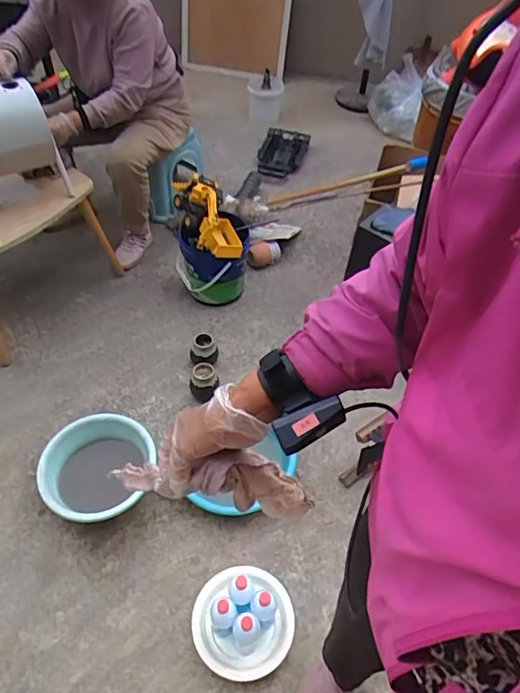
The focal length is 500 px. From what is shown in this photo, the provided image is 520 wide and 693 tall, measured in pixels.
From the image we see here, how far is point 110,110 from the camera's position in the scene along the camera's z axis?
182.1 centimetres

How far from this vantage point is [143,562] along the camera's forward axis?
1307 millimetres

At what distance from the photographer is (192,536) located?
1353mm

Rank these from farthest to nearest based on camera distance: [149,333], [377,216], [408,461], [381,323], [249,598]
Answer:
1. [149,333]
2. [377,216]
3. [249,598]
4. [381,323]
5. [408,461]

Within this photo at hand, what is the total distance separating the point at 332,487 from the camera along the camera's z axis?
1.433 metres

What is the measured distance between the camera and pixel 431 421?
0.867ft

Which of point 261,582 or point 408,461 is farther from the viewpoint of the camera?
point 261,582

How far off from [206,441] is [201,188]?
1464 mm

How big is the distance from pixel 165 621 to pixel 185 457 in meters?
0.932

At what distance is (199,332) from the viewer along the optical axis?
1.875 meters

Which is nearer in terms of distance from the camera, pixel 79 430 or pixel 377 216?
pixel 79 430

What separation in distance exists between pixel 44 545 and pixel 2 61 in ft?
4.527

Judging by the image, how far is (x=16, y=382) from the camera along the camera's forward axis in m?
1.674

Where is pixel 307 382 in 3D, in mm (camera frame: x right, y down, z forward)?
(46, 35, 474)

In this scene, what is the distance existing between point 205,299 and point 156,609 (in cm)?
108.7

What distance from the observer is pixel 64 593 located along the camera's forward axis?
125.4 centimetres

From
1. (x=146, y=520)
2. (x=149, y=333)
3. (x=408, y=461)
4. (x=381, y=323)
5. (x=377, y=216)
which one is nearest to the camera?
(x=408, y=461)

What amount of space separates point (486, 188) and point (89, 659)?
134.2cm

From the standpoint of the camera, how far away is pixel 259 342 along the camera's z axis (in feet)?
6.004

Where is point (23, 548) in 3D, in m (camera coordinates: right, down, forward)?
(-0.627, 0.537, 1.313)

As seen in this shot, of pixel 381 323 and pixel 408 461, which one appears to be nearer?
pixel 408 461

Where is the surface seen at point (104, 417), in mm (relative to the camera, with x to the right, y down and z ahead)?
(-450, 206, 1437)

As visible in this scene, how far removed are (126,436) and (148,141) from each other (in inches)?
46.95
